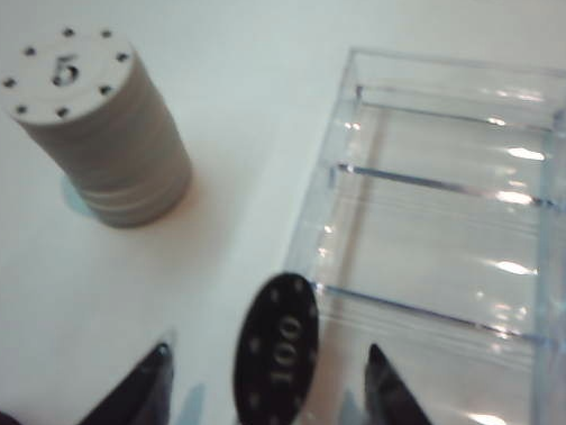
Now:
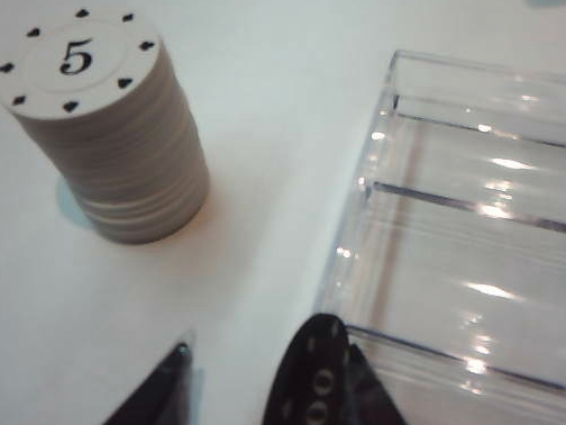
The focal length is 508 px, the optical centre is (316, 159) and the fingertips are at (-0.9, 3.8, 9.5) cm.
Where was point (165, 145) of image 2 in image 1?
[145, 141]
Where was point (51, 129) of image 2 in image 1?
[48, 132]
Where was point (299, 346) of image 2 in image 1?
[264, 297]
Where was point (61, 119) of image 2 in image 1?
[55, 124]
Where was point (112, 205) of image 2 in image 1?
[106, 194]
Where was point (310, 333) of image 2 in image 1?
[274, 286]
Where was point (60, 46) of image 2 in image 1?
[51, 62]
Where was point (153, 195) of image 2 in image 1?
[139, 184]
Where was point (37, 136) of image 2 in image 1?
[38, 138]
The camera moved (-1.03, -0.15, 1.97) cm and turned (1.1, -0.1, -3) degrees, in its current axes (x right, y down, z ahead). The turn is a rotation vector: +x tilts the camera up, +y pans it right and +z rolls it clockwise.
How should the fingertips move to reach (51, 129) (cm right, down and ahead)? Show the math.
Match in image 1: (48, 132)
Lens distortion: small
Without the rotation = (48, 132) rotated by (-1.1, 0.1, 3) degrees = (51, 128)
Shift in y = 128 - 129 = -1 px, too small to triangulate
Estimated depth ≈ 11.1 cm
Right of the camera = (x - centre x) × depth / focal length = (51 - 316) × 11.1 / 508 = -5.8 cm
Down from the camera = (y - centre y) × depth / focal length = (129 - 159) × 11.1 / 508 = -0.7 cm
From the fingertips = (right, down, depth) - fingertips = (-5.8, -0.7, 11.1) - (-0.9, 3.8, 9.5) = (-4.9, -4.5, 1.6) cm
If I closed now, would that point be between the fingertips? no
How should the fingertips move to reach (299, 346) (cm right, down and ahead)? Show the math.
Match in image 1: (264, 297)
Lens distortion: small
Without the rotation = (264, 297) rotated by (-1.1, 0.1, 3) degrees = (257, 305)
Shift in x = 257 - 299 = -42 px
Pixels from centre = 257 - 316 = -59 px
Depth = (focal length × move right - pixels from centre × move ahead) / shift = (508 × (-1.03) - (-59) × 1.97) / (-42) = (-523.24 - (-116.23)) / (-42) = -407.01 / (-42) = 9.7 cm
Right of the camera = (x - centre x) × depth / focal length = (299 - 316) × 9.7 / 508 = -0.3 cm
Down from the camera = (y - centre y) × depth / focal length = (346 - 159) × 9.7 / 508 = 3.6 cm
From the fingertips = (right, down, depth) - fingertips = (-0.3, 3.6, 9.7) - (-0.9, 3.8, 9.5) = (0.6, -0.2, 0.2) cm
If I closed now, would that point be between the fingertips? yes
